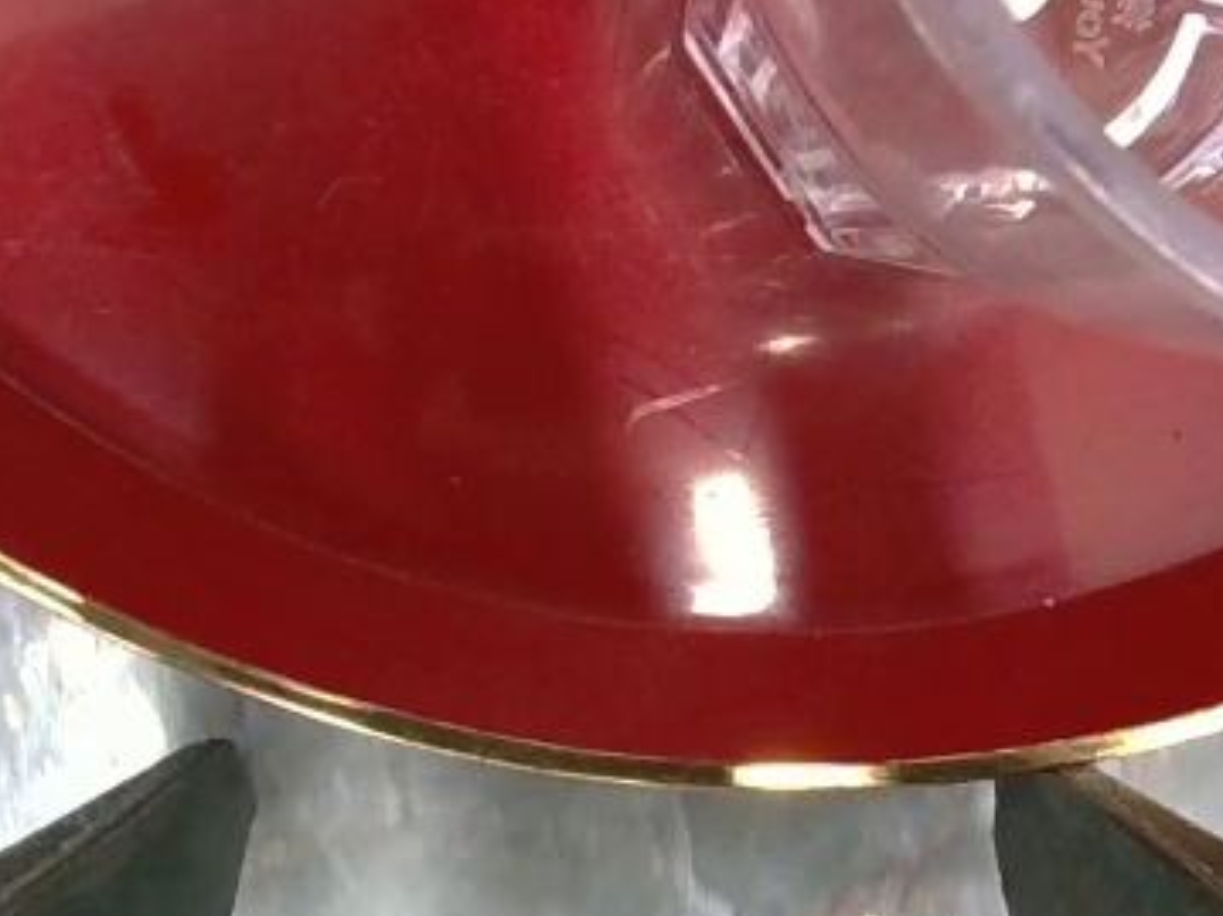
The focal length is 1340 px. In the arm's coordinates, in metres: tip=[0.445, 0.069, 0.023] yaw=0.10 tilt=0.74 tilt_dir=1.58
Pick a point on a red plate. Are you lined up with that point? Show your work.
Red plate: at (403, 451)
Going straight down, the gripper lands at: (612, 754)
Error right in the picture ≈ -0.021 m
Error up in the picture ≈ 0.036 m
Picture right, in the arm's axes = (cos(yaw), sin(yaw)) = (cos(0.10), sin(0.10)) = (0.995, 0.100)
Picture up, in the arm's axes = (-sin(yaw), cos(yaw)) = (-0.100, 0.995)
Move = error right × picture right + error up × picture up = -0.021 × (0.995, 0.100) + 0.036 × (-0.100, 0.995) = (-0.024, 0.034) m
New position = tip + move = (0.445, 0.069) + (-0.024, 0.034) = (0.421, 0.103) m
Distance to move = √((-0.024)² + 0.034²) = 0.042 m
Lined up (within 0.02 m)? 0.042 ≥ 0.02, so no
